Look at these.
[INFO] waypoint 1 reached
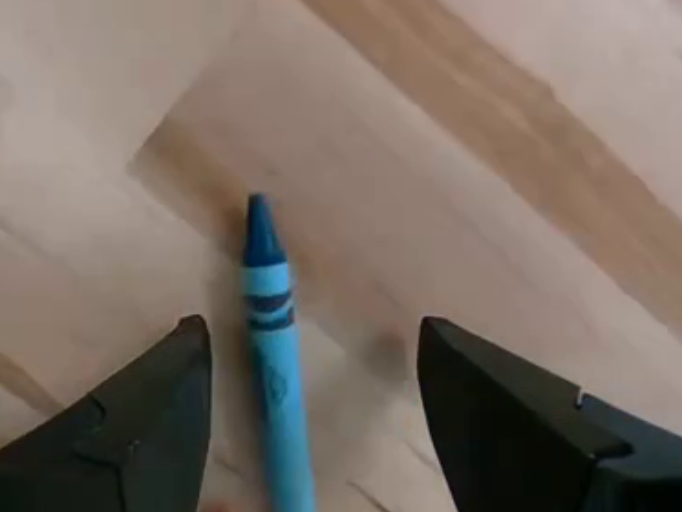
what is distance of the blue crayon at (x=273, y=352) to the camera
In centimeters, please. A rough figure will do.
It's roughly 11 cm from the lens.
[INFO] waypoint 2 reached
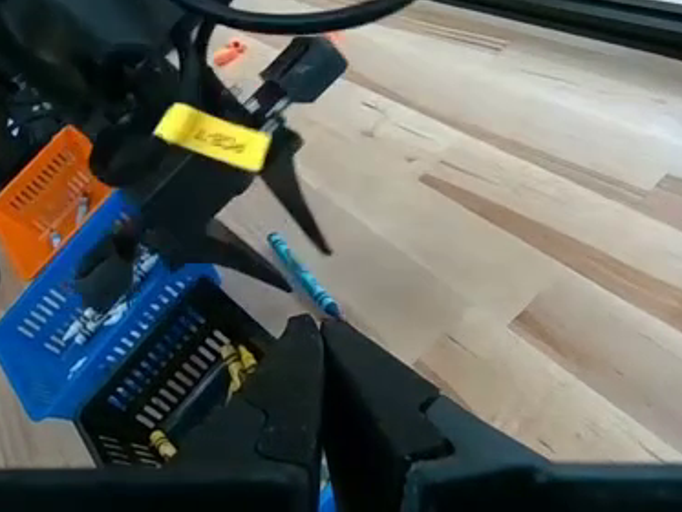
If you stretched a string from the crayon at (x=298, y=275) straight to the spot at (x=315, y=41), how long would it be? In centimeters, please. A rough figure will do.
~15 cm
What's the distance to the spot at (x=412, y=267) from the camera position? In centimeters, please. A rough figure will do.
It's roughly 36 cm from the lens.
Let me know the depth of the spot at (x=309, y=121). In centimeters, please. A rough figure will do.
Approximately 47 cm.
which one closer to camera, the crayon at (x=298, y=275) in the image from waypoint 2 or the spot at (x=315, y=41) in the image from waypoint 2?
That's the spot at (x=315, y=41) in the image from waypoint 2.
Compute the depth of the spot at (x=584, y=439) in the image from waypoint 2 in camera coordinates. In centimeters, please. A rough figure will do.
Depth: 27 cm.
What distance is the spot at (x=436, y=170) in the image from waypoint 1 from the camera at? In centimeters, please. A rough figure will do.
That's 11 cm.
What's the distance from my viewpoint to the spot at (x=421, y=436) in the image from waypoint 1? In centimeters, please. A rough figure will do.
Close to 12 cm.
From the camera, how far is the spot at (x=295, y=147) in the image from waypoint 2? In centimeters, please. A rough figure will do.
Somewhere near 30 cm.
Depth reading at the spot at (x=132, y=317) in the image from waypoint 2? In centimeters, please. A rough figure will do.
Roughly 33 cm.
